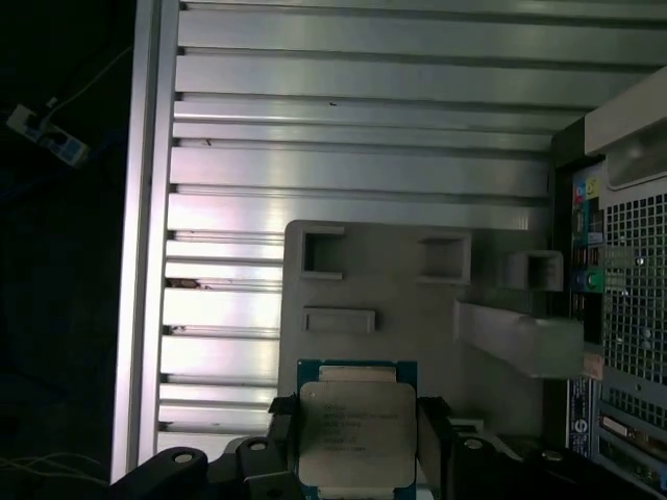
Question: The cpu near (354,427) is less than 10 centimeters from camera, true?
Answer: no

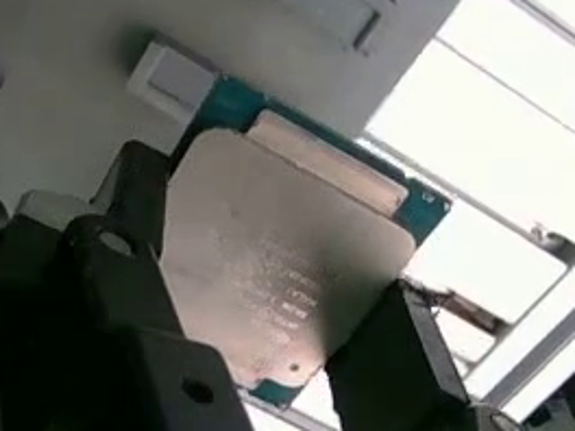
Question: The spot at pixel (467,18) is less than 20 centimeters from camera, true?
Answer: no

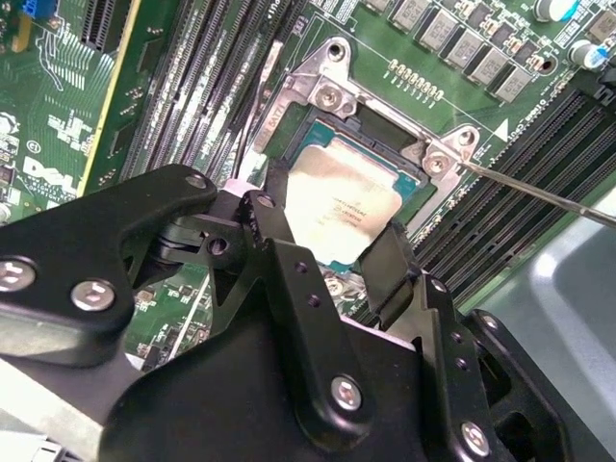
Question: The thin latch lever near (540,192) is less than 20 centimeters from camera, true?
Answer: yes

